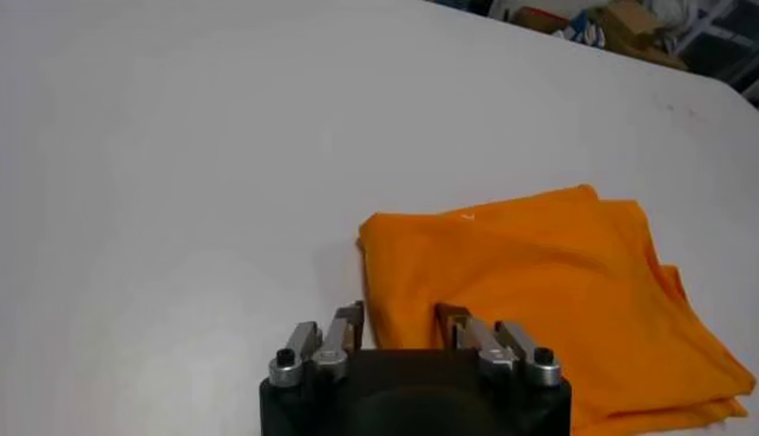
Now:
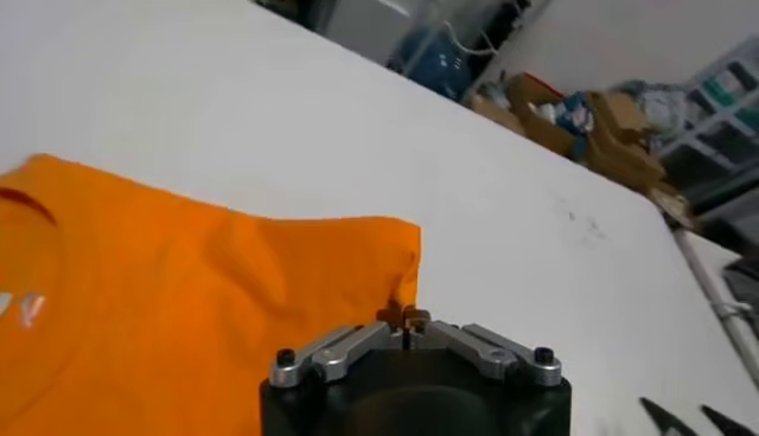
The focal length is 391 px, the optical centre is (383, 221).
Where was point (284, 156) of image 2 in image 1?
[453, 100]
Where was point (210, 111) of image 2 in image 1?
[385, 76]
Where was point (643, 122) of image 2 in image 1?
[654, 22]
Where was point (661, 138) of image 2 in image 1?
[675, 33]
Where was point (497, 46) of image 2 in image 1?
out of view
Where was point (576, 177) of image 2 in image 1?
[655, 73]
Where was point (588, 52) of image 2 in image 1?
out of view
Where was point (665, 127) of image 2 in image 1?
[678, 21]
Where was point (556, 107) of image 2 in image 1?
[565, 31]
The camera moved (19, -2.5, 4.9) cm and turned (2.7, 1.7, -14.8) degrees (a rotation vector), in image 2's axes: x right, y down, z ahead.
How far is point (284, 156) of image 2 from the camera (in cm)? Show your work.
In image 1: (453, 100)
Lens distortion: small
With the camera's turn undone = (453, 100) rotated by (-2.7, -1.7, 14.8) degrees = (466, 140)
Disparity in x = 466 - 284 = 182 px
Pixels from centre = 466 - 383 = 83 px
Depth = (focal length × move right - pixels from centre × move ahead) / disparity = (391 × 19 - 83 × 4.9) / 182 = (7429 - 406.7) / 182 = 7022.3 / 182 = 38.6 cm
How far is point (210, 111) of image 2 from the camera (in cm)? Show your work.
In image 1: (385, 76)
Lens distortion: small
With the camera's turn undone = (385, 76) rotated by (-2.7, -1.7, 14.8) degrees = (408, 100)
Disparity in x = 408 - 210 = 198 px
Pixels from centre = 408 - 383 = 25 px
Depth = (focal length × move right - pixels from centre × move ahead) / disparity = (391 × 19 - 25 × 4.9) / 198 = (7429 - 122.5) / 198 = 7306.5 / 198 = 36.9 cm
